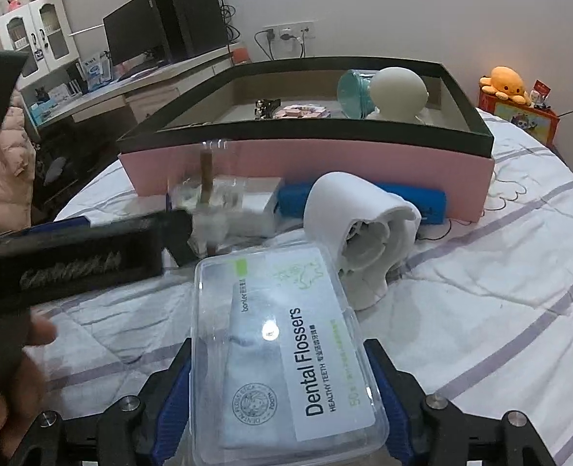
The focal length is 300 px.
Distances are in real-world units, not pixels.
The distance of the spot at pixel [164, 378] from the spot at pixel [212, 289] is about 41 millimetres.
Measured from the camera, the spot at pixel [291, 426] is 69 millimetres away.
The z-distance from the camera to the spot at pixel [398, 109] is 209 millimetres.
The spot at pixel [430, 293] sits 134 millimetres from the camera.
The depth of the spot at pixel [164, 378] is 79 millimetres.
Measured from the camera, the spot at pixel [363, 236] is 129 millimetres away.
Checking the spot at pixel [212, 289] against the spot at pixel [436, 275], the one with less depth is the spot at pixel [212, 289].
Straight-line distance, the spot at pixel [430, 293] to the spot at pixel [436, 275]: 13 millimetres.
